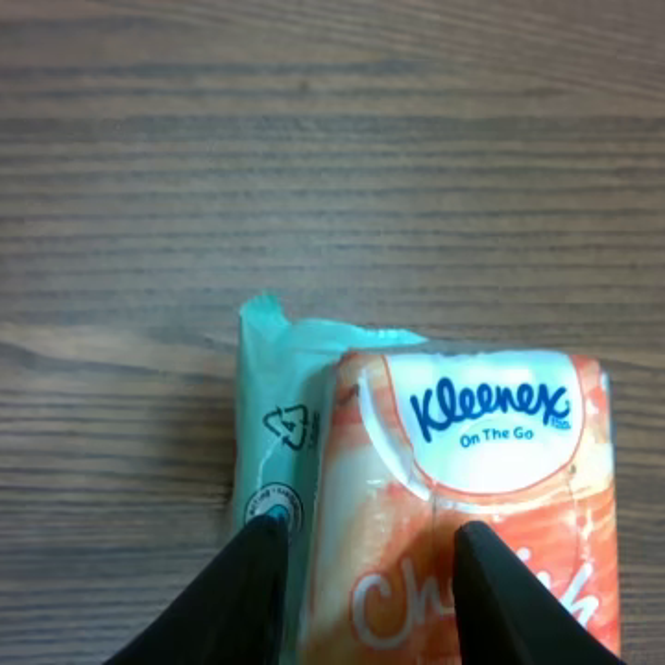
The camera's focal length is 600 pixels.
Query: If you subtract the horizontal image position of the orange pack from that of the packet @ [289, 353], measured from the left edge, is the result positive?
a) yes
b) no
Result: b
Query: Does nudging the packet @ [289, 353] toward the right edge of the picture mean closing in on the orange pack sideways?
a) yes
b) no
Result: a
